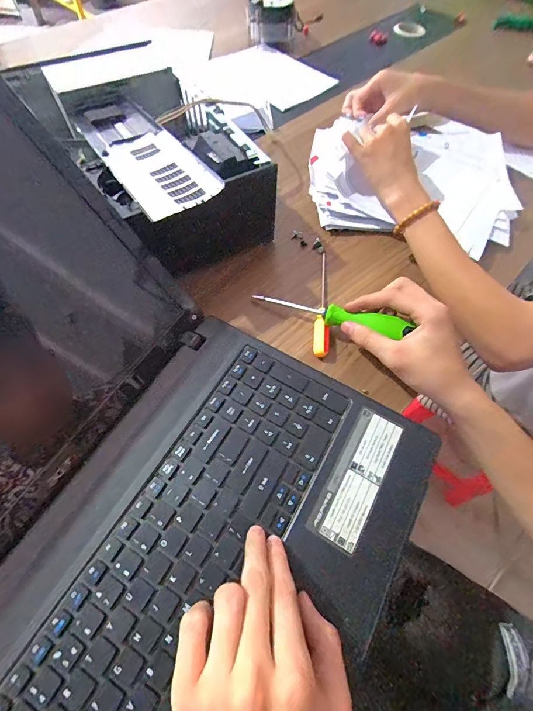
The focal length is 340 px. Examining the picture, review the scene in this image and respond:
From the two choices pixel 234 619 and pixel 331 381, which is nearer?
pixel 234 619

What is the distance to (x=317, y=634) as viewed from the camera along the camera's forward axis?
0.708 ft

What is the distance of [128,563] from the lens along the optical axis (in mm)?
246

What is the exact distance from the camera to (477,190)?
1.760ft

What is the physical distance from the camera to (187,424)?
0.30 metres

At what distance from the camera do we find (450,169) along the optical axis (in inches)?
22.30

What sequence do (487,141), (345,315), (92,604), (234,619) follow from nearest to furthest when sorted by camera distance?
(234,619) < (92,604) < (345,315) < (487,141)

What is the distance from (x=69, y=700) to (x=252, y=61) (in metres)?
0.95

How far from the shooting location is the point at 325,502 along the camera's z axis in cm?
27.1

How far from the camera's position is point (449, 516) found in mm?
974

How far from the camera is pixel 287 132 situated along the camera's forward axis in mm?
558

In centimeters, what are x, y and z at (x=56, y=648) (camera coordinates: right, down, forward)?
(-13.7, 19.1, 22.1)

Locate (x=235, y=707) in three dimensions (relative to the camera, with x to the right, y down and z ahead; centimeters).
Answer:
(-1.5, 17.6, 16.9)

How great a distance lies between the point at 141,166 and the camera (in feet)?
1.16

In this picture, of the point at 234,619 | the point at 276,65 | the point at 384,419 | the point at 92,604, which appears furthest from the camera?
the point at 276,65

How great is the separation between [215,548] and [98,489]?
111mm

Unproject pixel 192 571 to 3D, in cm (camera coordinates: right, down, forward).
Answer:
(-5.4, 15.7, 24.6)

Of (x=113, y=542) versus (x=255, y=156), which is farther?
(x=255, y=156)

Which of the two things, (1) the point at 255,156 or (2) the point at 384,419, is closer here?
(2) the point at 384,419

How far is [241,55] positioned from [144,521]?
0.88 m

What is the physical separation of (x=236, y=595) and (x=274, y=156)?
0.57 metres

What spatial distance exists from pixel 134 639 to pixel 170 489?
0.309 ft

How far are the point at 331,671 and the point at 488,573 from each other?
1.02 metres
